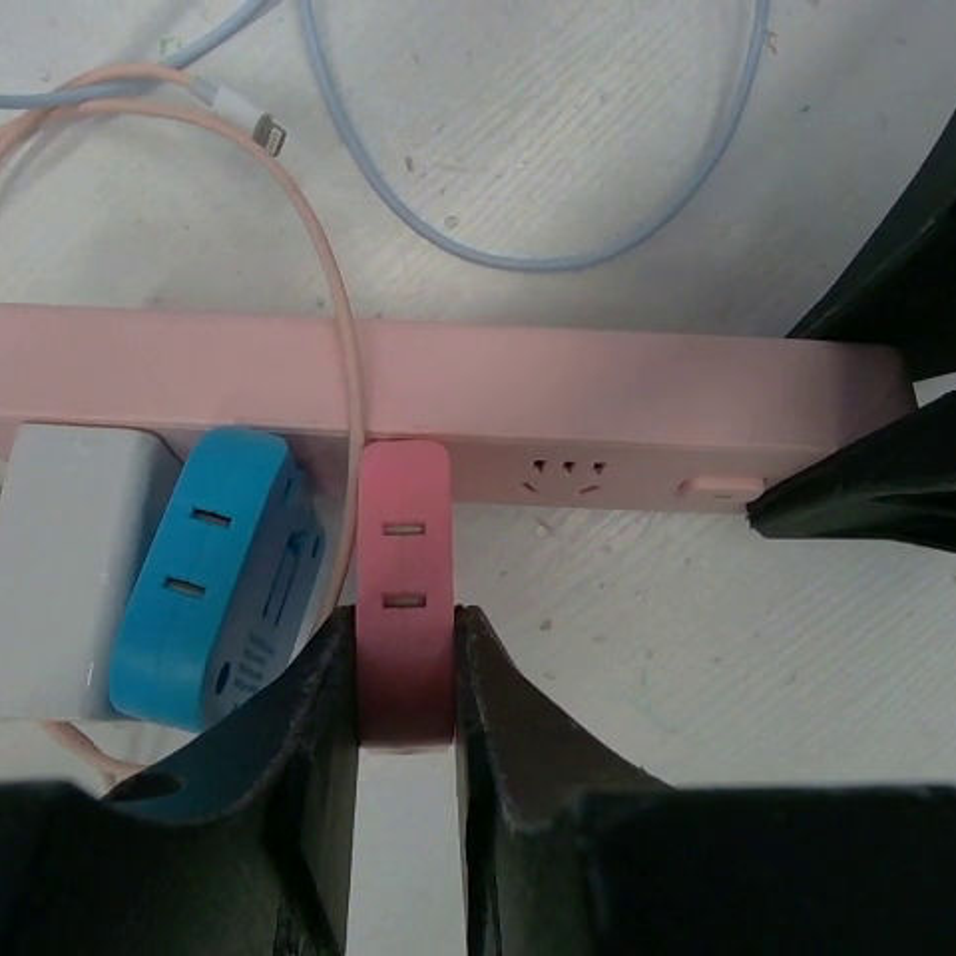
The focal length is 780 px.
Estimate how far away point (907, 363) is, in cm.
16.4
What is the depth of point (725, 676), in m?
0.230
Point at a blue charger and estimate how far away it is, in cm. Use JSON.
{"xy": [216, 608], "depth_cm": 13.1}
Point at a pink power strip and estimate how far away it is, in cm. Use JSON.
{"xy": [548, 417], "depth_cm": 15.3}
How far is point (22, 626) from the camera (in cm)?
13.6
